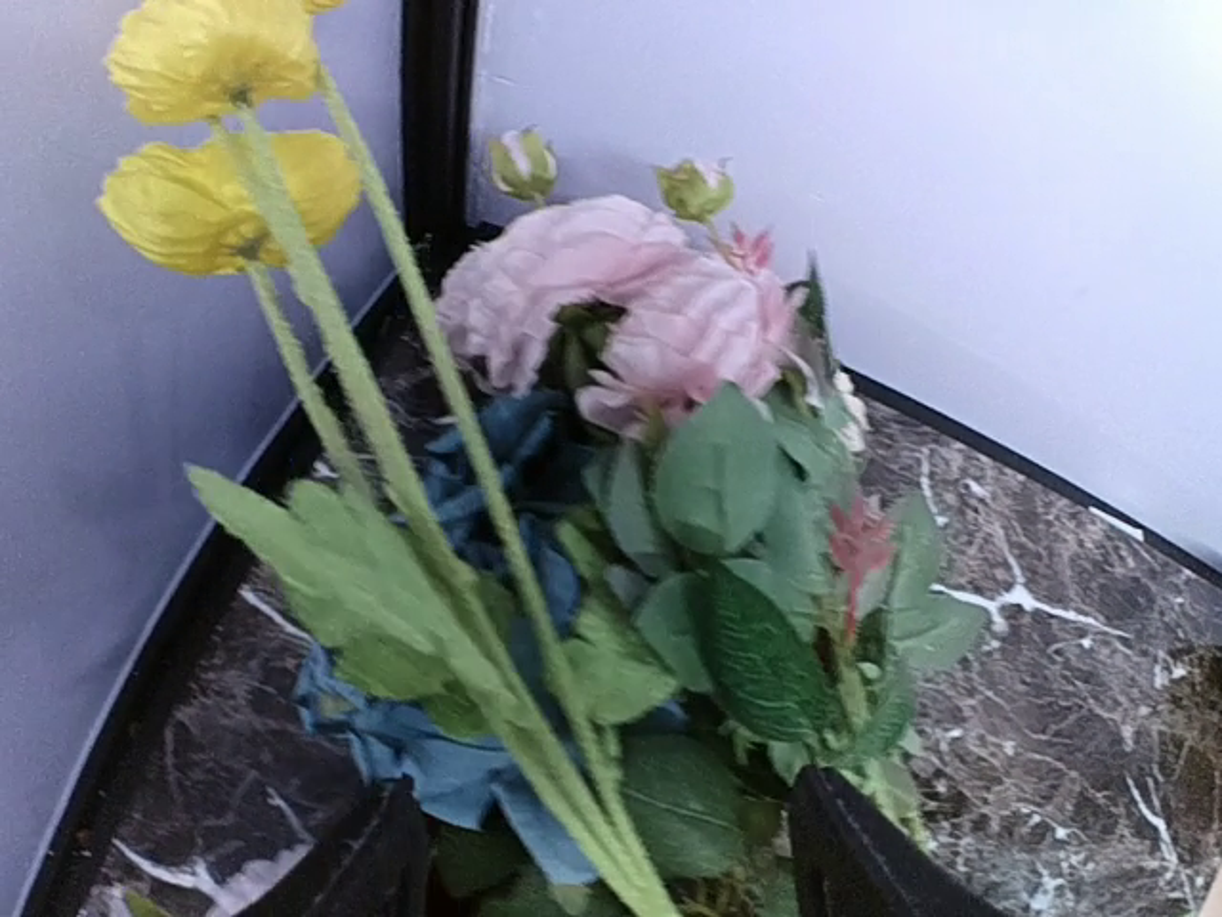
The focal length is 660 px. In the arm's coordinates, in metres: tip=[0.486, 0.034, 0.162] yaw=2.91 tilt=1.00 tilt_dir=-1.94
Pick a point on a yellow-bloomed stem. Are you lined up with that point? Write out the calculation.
Yellow-bloomed stem: pixel (604, 772)
Where the gripper would land if it went straight down: (565, 816)
Gap right in the picture ≈ 0.009 m
Gap up in the picture ≈ 0.010 m
Picture right, in the arm's axes = (cos(yaw), sin(yaw)) = (cos(2.91), sin(2.91)) = (-0.973, 0.230)
Picture up, in the arm's axes = (-sin(yaw), cos(yaw)) = (-0.230, -0.973)
Move = gap right × picture right + gap up × picture up = 0.009 × (-0.973, 0.230) + 0.010 × (-0.230, -0.973) = (-0.011, -0.008) m
Goal = tip + move = (0.486, 0.034) + (-0.011, -0.008) = (0.475, 0.026) m
Length of the move = √((-0.011)² + (-0.008)²) = 0.014 m
Lined up (within 0.02 m)? 0.014 < 0.02, so yes
